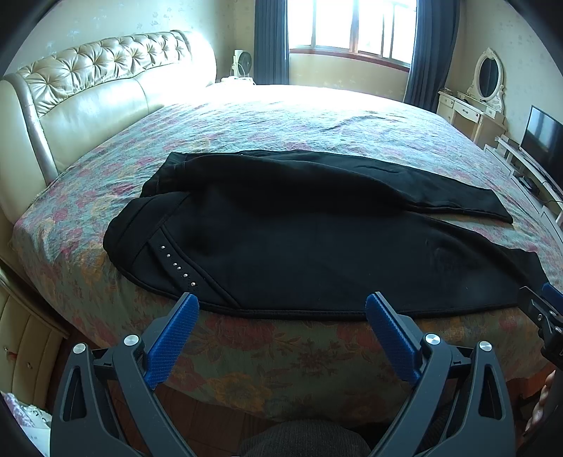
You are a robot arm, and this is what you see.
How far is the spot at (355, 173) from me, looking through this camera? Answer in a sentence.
The spot at (355, 173) sits about 32.5 centimetres away.
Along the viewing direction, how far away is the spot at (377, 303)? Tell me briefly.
Somewhere near 9.8 centimetres.
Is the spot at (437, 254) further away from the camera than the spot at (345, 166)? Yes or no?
No
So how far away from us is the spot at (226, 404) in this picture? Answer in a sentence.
It's about 21.1 centimetres away.
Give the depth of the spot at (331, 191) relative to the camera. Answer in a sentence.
It's roughly 32.5 centimetres from the lens.
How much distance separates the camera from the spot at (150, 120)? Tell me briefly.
Roughly 79.0 centimetres.
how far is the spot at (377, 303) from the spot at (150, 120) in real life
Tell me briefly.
About 113.8 centimetres, straight-line.
